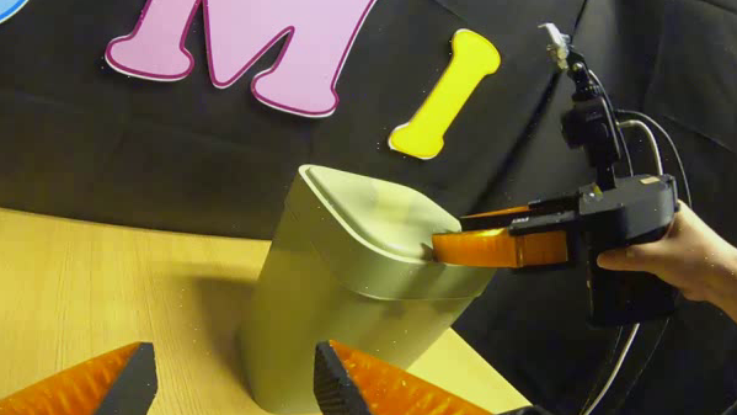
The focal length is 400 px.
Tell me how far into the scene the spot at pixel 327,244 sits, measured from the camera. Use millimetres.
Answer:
313 mm.
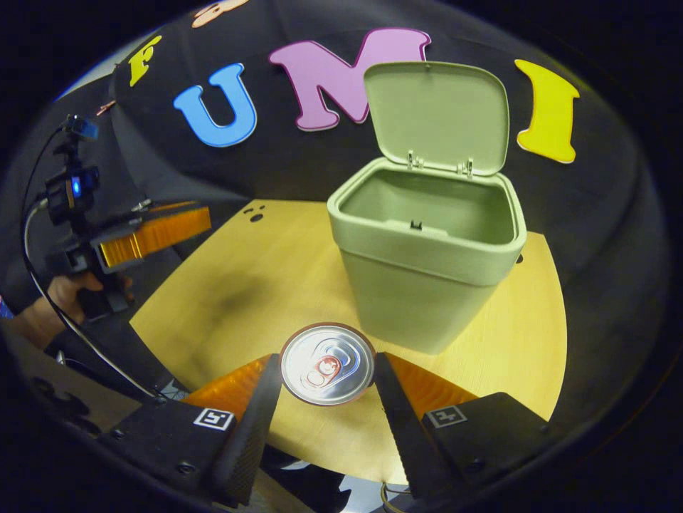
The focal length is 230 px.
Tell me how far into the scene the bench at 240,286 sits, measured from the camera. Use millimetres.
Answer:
541 mm.
